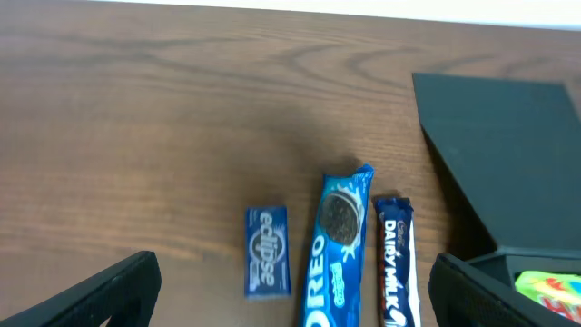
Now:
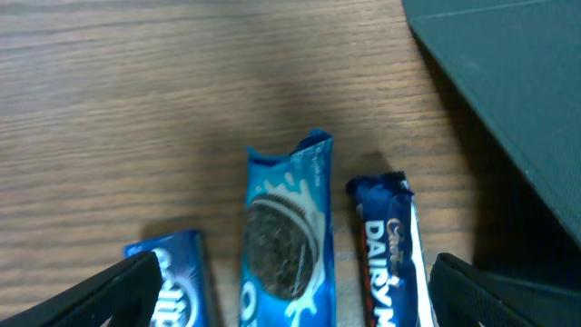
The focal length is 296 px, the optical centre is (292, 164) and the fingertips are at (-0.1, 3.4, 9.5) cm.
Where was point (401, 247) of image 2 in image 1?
[404, 237]
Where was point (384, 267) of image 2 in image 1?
[393, 245]
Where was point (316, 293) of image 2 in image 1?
[355, 249]
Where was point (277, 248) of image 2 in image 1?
[340, 218]
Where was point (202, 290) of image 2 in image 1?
[287, 239]
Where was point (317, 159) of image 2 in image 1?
[364, 180]
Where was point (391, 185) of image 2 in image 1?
[402, 204]
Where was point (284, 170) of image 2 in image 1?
[348, 181]
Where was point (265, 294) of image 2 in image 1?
[330, 241]
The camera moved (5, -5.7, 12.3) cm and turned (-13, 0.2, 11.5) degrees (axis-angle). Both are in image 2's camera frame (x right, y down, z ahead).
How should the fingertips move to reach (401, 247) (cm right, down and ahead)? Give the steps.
In image 1: (404, 237)
Lens distortion: small
With the camera's turn undone = (404, 237) rotated by (13, -0.2, -11.5) degrees = (406, 146)
Parallax in y = 146 - 247 = -101 px
Pixels from centre = 146 - 164 = -18 px
Depth = (focal length × move down - pixels from centre × move ahead) / parallax = (296 × (-5.7) - (-18) × 12.3) / (-101) = (-1687.2 - (-221.4)) / (-101) = -1465.8 / (-101) = 14.5 cm
Right of the camera = (x - centre x) × depth / focal length = (401 - 292) × 14.5 / 296 = 5.3 cm
Down from the camera = (y - centre y) × depth / focal length = (247 - 164) × 14.5 / 296 = 4.1 cm
Offset = (right, down, depth) - fingertips = (5.3, 4.1, 14.5) - (-0.1, 3.4, 9.5) = (5.4, 0.7, 5.0) cm
Between the fingers? no
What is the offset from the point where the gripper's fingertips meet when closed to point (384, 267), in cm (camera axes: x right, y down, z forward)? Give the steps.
In image 1: (393, 245)
Lens distortion: small
With the camera's turn undone = (393, 245) rotated by (13, -0.2, -11.5) degrees = (396, 156)
Parallax in y = 156 - 267 = -111 px
Pixels from centre = 156 - 164 = -8 px
Depth = (focal length × move down - pixels from centre × move ahead) / parallax = (296 × (-5.7) - (-8) × 12.3) / (-111) = (-1687.2 - (-98.4)) / (-111) = -1588.8 / (-111) = 14.3 cm
Right of the camera = (x - centre x) × depth / focal length = (384 - 292) × 14.3 / 296 = 4.4 cm
Down from the camera = (y - centre y) × depth / focal length = (267 - 164) × 14.3 / 296 = 5.0 cm
Offset = (right, down, depth) - fingertips = (4.4, 5.0, 14.3) - (-0.1, 3.4, 9.5) = (4.5, 1.6, 4.8) cm
Between the fingers? no
